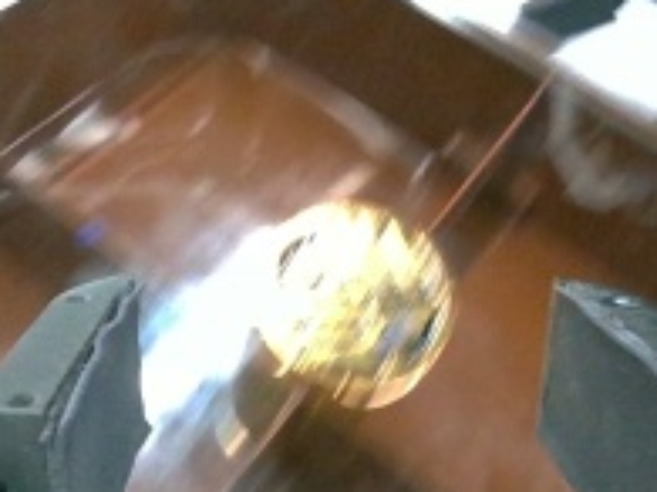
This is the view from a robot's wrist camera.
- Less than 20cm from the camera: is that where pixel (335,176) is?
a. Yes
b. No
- b.
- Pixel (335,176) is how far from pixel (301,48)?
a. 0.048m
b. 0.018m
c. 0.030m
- a.
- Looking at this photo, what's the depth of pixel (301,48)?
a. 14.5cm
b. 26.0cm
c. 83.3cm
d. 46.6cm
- b.
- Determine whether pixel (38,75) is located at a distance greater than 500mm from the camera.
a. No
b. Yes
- a.
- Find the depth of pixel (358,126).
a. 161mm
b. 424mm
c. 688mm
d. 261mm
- d.
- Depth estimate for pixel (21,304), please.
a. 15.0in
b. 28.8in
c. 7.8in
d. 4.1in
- c.
